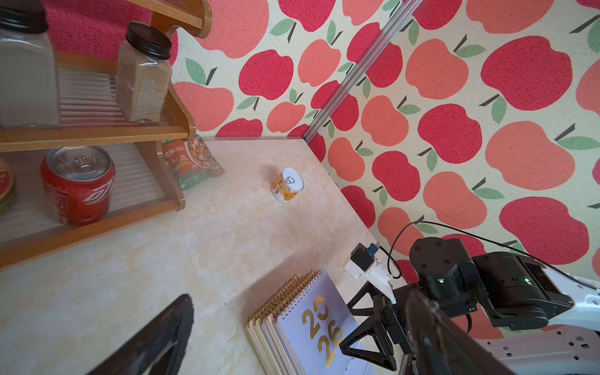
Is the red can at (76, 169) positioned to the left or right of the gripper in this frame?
Left.
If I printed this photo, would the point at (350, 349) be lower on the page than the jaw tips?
Yes.
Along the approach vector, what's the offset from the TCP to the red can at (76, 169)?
162 mm.
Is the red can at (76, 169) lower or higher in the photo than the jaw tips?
Higher.
